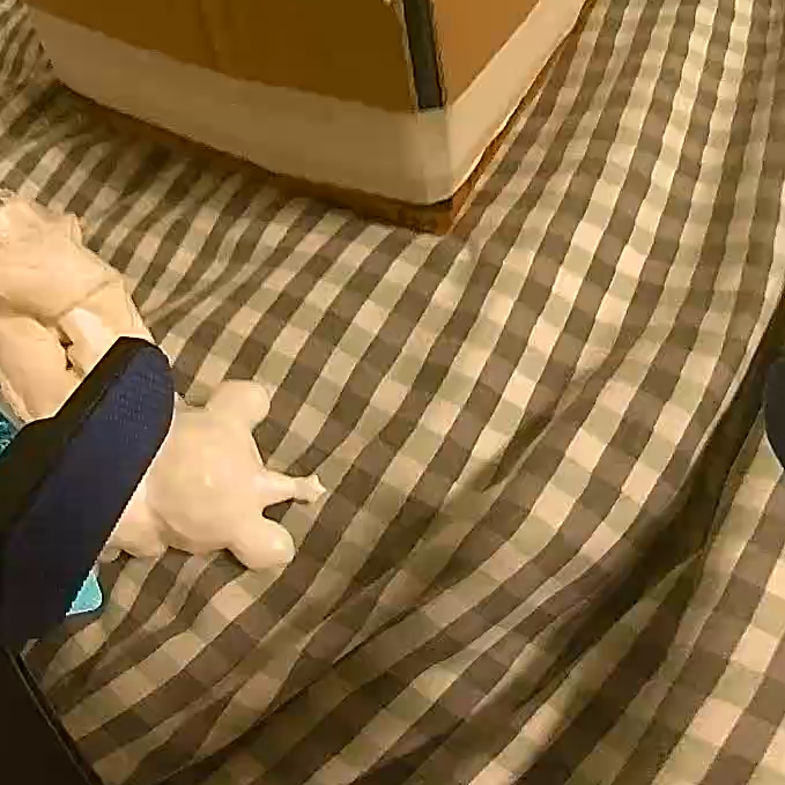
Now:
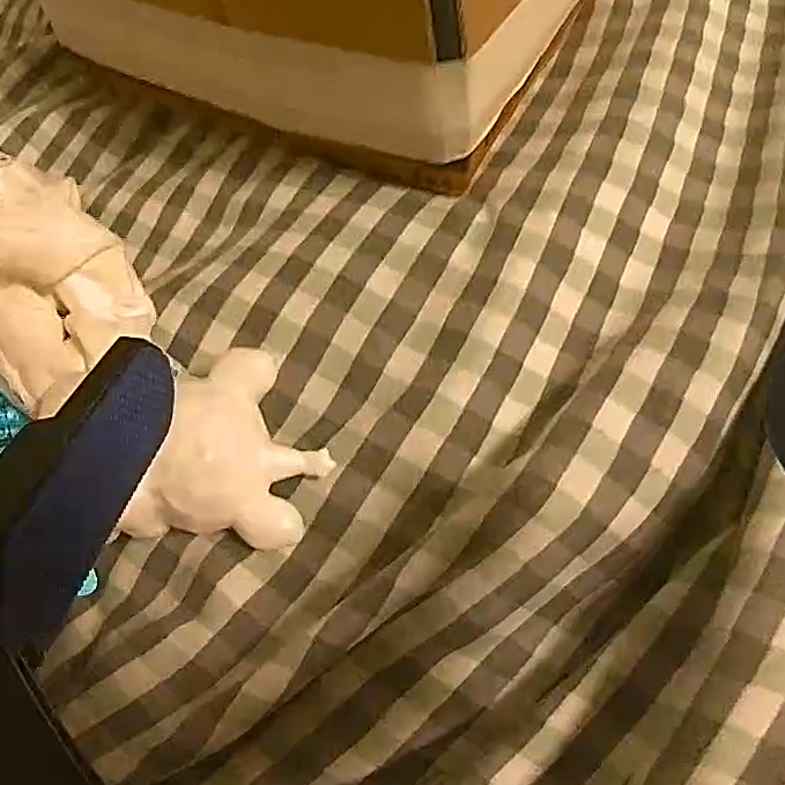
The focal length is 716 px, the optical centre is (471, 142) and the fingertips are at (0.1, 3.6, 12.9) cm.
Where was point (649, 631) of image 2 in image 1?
[618, 648]
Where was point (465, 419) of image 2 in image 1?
[446, 448]
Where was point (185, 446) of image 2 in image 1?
[183, 470]
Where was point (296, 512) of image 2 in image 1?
[287, 534]
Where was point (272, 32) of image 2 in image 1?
[263, 81]
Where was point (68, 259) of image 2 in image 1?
[70, 293]
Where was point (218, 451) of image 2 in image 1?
[215, 477]
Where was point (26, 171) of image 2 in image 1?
[28, 207]
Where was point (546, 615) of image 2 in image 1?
[521, 632]
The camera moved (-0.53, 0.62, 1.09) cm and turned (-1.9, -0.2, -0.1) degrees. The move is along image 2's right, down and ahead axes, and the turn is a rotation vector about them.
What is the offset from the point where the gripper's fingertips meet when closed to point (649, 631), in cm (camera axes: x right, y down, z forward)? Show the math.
Same point in image 1: (618, 648)
Lens distortion: too large to triangulate
Estimated depth ≈ 14.3 cm
Right of the camera ≈ 4.4 cm
Down from the camera ≈ 12.2 cm
From the fingertips = (right, down, depth) - fingertips = (4.4, 12.2, 14.3) - (0.1, 3.6, 12.9) = (4.3, 8.6, 1.4) cm
If I closed now, would that point be between the fingertips? no
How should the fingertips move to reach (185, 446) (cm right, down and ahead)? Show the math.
Same point in image 1: (183, 470)
Lens distortion: too large to triangulate
Estimated depth ≈ 15.5 cm
Right of the camera ≈ -7.1 cm
Down from the camera ≈ 7.5 cm
From the fingertips = (right, down, depth) - fingertips = (-7.1, 7.5, 15.5) - (0.1, 3.6, 12.9) = (-7.2, 3.9, 2.6) cm
If I closed now, would that point be between the fingertips? no
